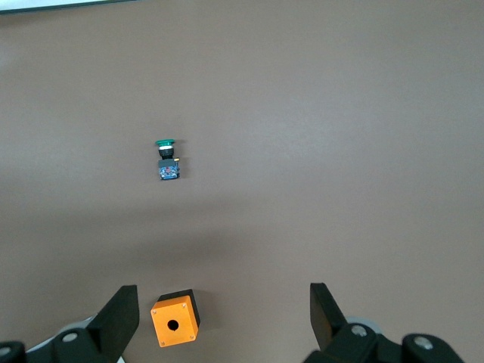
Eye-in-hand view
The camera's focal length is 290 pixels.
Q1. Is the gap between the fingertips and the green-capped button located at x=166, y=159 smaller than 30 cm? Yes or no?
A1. no

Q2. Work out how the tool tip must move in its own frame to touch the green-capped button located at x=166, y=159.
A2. 13.7 cm left, 5.8 cm up, 42.2 cm forward

